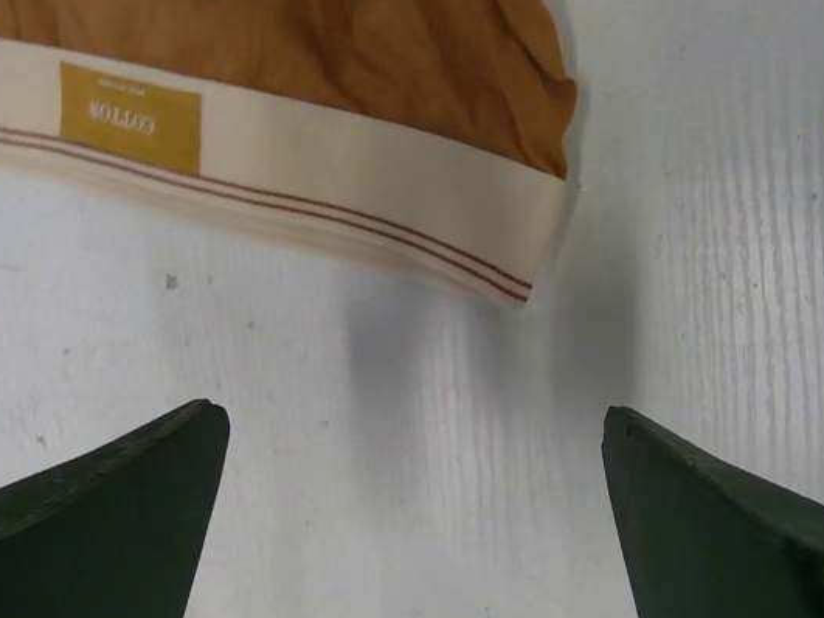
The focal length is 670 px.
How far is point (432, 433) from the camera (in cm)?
21.3
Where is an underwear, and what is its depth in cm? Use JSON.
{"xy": [320, 104], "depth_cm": 19.9}
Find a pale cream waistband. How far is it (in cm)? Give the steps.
Pixel: (325, 179)
Opposite edges: (148, 205), (180, 77)
Size in pixels = √((180 − 148)² + (205 − 77)²) = 132 px
Real size ≈ 4.2 cm
Distance from the camera = focal length × real size ÷ size in pixels = 670 × 4.2 ÷ 132 = 21.3 cm
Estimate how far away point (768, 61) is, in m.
0.171
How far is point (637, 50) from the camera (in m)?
0.177
